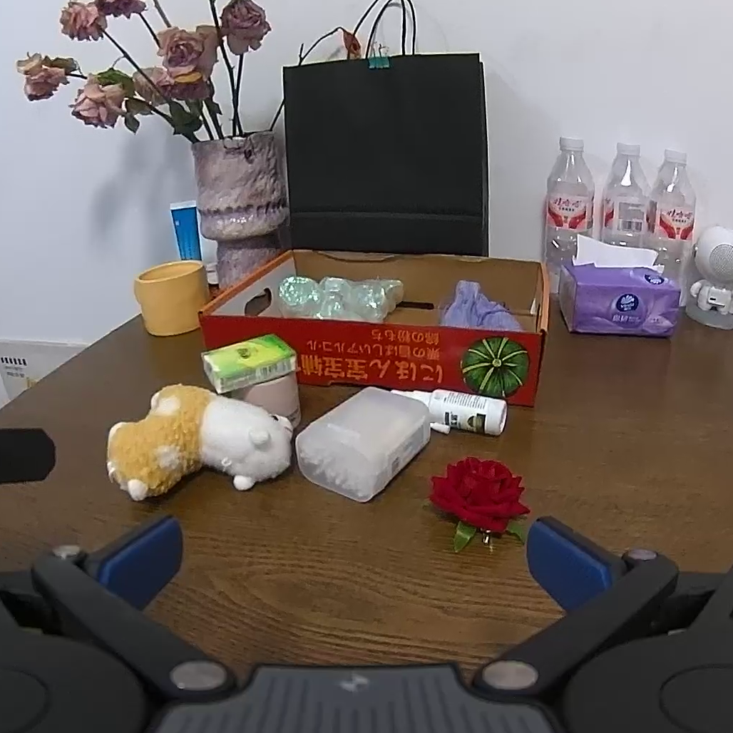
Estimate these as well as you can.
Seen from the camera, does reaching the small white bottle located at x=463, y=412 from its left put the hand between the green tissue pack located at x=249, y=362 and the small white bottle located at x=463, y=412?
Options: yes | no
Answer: yes
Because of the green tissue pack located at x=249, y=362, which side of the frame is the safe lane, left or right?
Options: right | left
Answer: right
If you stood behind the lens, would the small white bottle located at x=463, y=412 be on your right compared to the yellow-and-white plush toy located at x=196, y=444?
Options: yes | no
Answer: yes
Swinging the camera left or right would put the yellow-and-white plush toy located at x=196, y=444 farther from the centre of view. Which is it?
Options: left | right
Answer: right
